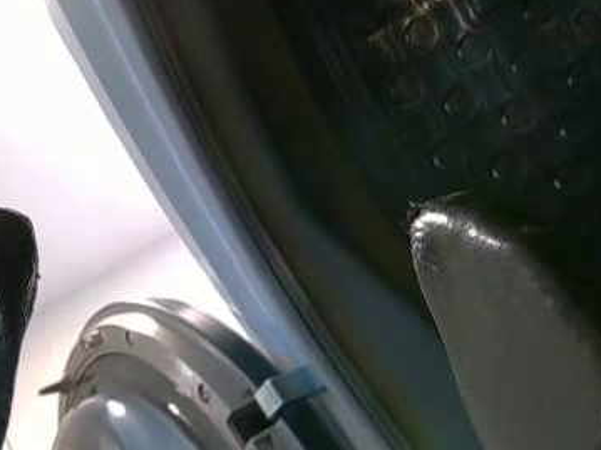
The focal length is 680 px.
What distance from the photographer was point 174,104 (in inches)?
11.40

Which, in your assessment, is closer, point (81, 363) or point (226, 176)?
point (226, 176)

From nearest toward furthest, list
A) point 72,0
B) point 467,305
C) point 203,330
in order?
point 467,305, point 72,0, point 203,330

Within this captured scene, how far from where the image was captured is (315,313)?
0.326 meters

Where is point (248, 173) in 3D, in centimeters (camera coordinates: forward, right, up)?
(31.4, -2.5, 2.4)

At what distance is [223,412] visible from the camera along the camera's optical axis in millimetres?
362

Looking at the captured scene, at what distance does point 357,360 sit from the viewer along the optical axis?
0.328 m

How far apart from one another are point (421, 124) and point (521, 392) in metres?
0.450

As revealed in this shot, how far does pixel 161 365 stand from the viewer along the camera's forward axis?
0.413 metres

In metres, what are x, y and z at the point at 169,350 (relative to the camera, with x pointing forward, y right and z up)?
(0.405, -0.080, -0.076)

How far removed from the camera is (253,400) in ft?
1.150

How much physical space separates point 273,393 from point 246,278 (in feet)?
0.192

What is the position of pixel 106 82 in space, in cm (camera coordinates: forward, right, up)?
(31.2, -9.2, 6.8)

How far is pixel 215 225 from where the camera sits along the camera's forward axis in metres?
0.329

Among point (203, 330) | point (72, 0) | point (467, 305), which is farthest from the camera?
point (203, 330)

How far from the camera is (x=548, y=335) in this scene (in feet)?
0.238

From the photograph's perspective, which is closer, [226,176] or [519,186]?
[226,176]

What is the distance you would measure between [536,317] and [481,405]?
2.0 cm

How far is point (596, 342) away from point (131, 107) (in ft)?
0.904

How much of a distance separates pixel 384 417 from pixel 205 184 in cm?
13.6

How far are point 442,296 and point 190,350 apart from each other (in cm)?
31.5

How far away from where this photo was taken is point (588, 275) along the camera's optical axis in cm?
7.5

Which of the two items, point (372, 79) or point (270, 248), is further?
point (372, 79)
